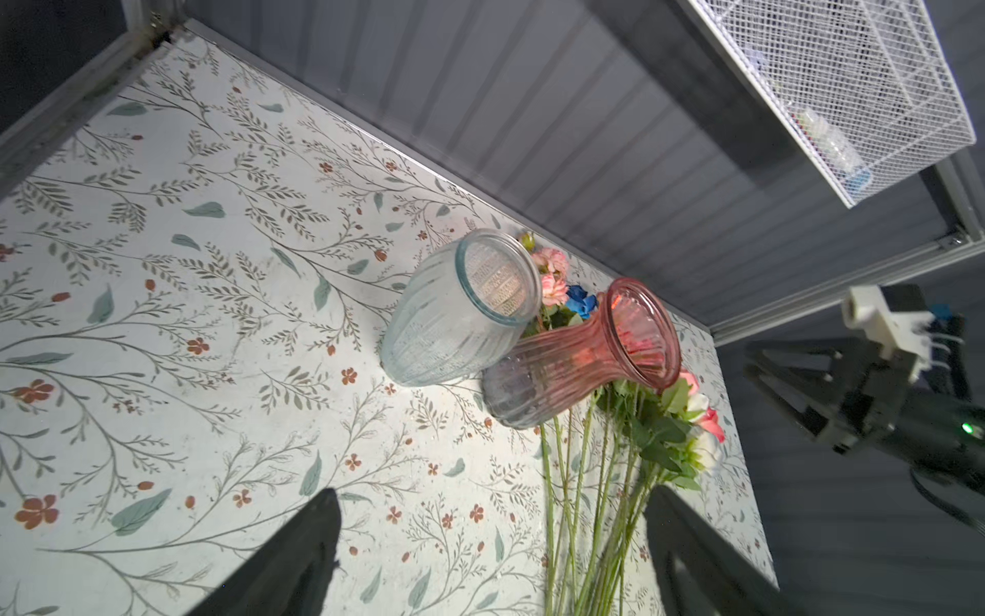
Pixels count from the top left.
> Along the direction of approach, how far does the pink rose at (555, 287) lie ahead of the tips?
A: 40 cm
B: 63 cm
A: 40 cm
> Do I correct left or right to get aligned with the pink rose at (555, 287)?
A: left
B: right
B: right
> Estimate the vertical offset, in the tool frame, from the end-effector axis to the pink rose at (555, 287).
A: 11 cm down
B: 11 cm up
A: 11 cm down
